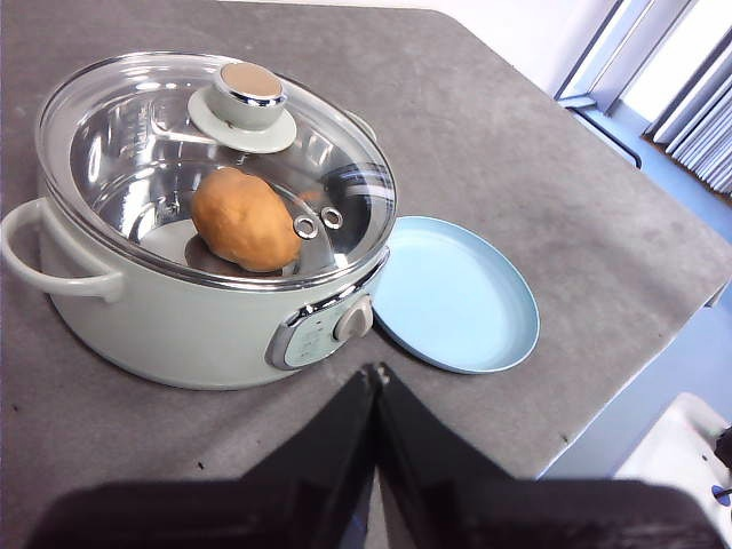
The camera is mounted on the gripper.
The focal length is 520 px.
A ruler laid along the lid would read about 238 millimeters.
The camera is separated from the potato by 378 millimeters.
